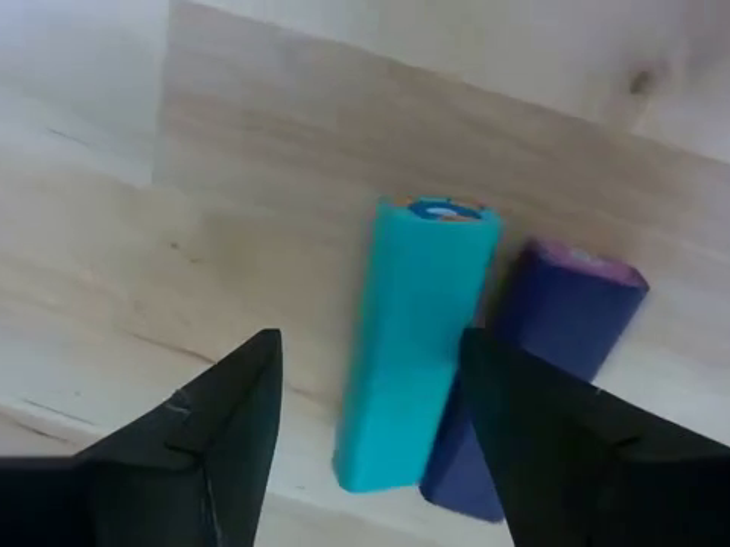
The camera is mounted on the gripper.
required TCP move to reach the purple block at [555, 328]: 3.7 cm right; 0.6 cm up; 0.1 cm back
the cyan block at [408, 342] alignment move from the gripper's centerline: 0.5 cm right; 0.2 cm up
